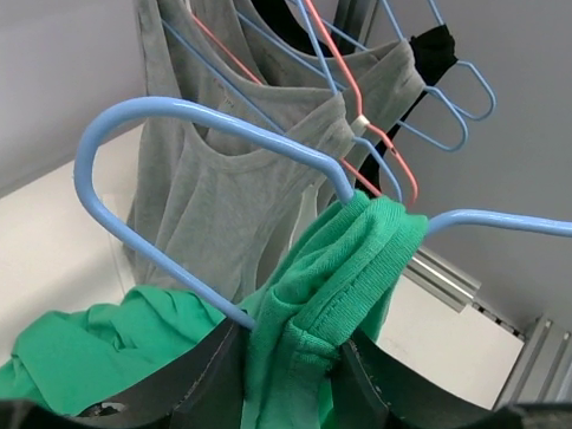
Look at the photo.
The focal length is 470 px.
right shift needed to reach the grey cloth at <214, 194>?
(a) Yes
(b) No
(b)
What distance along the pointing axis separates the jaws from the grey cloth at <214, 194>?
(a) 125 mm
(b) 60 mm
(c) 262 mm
(c)
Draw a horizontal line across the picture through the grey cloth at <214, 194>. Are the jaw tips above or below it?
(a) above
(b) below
(b)
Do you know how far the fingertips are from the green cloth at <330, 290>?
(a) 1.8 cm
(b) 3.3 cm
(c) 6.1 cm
(b)
